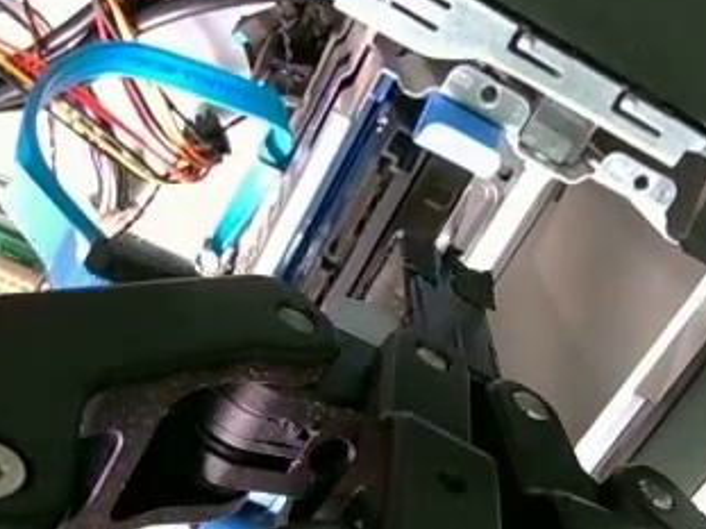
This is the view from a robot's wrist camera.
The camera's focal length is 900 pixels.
depth to the spot at 357,294: 0.19 meters
depth to the spot at 314,137: 0.21 meters
depth to the spot at 309,423: 0.11 meters
depth to the spot at 219,505: 0.11 meters
